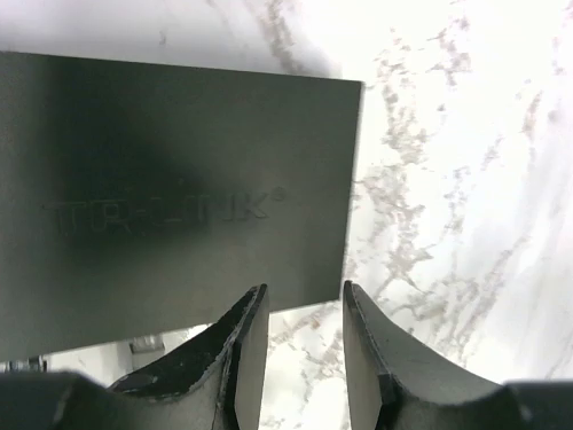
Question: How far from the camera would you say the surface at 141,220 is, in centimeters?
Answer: About 15.9 centimeters.

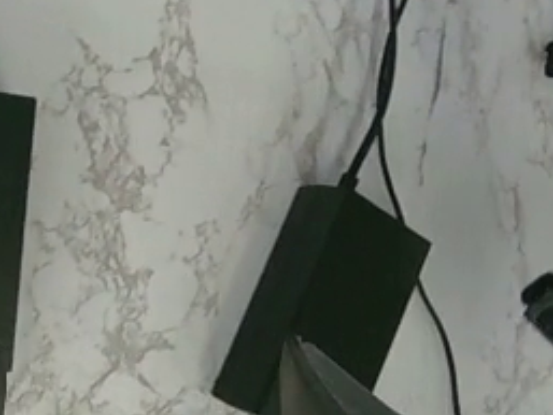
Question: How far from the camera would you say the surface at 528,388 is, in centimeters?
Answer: About 50.6 centimeters.

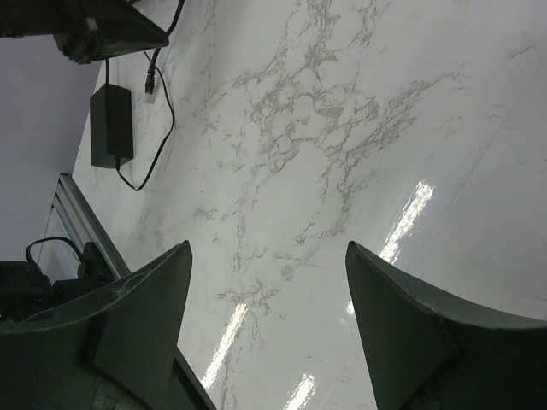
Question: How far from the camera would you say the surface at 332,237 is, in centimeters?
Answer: About 25.4 centimeters.

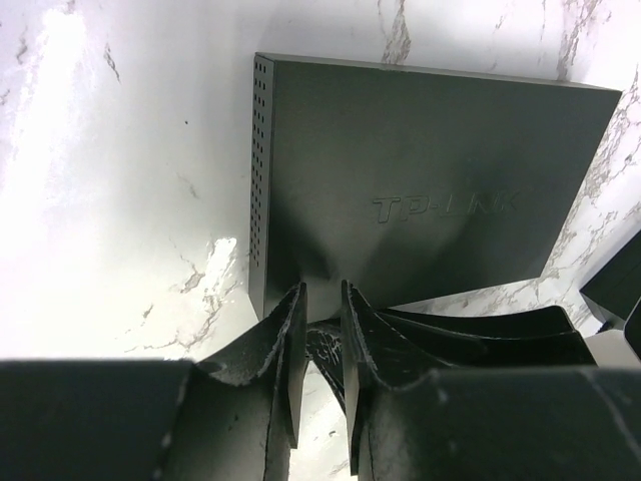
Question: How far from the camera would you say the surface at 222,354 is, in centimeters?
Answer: About 8.2 centimeters.

